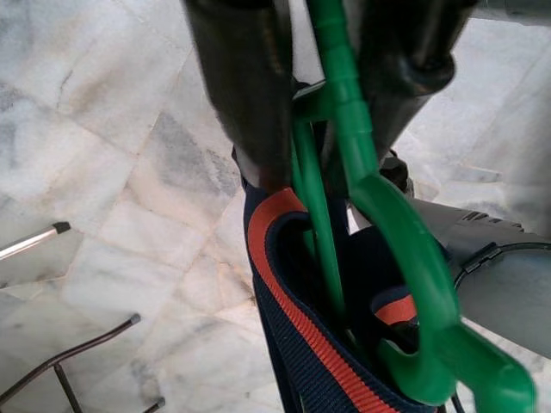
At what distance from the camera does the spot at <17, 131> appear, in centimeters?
Approximately 77.9 cm.

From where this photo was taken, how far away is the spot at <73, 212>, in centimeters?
Approximately 87.1 cm.

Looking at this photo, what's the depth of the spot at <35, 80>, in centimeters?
Approximately 73.4 cm.

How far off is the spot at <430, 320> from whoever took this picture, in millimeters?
Approximately 65 mm.

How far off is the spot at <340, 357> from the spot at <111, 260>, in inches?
Approximately 38.7 in.

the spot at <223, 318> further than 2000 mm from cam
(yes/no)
No.

